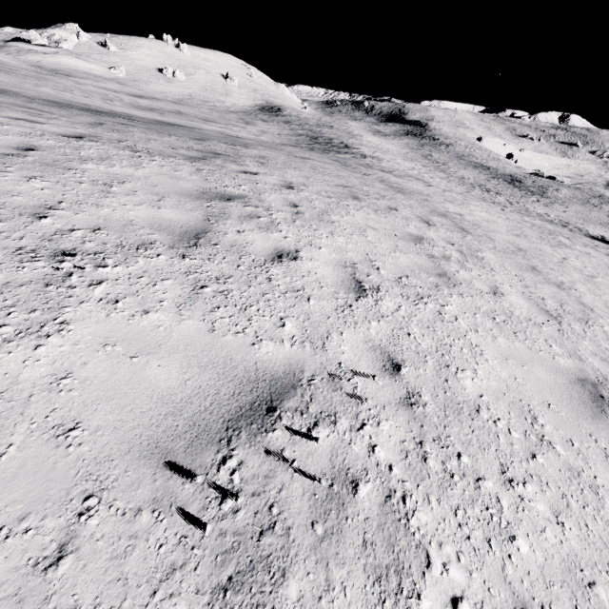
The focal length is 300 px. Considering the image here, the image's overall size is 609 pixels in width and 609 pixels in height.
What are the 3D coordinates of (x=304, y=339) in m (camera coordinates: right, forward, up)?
(0.00, 2.86, -0.33)

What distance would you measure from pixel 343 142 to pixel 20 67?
155ft

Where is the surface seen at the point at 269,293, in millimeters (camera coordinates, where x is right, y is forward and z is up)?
(-375, 3285, 118)

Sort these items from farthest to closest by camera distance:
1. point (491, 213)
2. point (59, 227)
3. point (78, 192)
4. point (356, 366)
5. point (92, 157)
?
point (491, 213), point (92, 157), point (78, 192), point (59, 227), point (356, 366)

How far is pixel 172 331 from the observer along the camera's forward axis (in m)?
2.44

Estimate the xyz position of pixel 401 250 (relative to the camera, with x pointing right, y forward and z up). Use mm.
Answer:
(1830, 5770, 1019)

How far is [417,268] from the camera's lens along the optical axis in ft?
17.3

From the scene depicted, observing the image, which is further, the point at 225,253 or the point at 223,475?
the point at 225,253

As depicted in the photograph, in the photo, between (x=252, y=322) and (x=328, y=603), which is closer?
(x=328, y=603)

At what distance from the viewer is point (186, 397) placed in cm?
202

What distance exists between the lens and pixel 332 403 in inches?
92.6

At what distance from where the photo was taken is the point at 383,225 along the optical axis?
6797 mm

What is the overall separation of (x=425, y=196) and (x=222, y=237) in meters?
13.9

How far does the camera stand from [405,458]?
216cm

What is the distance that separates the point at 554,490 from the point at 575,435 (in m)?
0.96

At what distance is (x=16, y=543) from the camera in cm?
126

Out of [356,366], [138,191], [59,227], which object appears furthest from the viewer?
[138,191]

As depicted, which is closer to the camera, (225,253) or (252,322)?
(252,322)

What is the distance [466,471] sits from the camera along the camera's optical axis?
2229 millimetres

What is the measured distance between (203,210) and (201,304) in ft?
7.44

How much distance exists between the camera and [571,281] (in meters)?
8.66

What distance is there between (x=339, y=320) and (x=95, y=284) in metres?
2.29

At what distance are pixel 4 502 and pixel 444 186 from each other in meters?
37.8
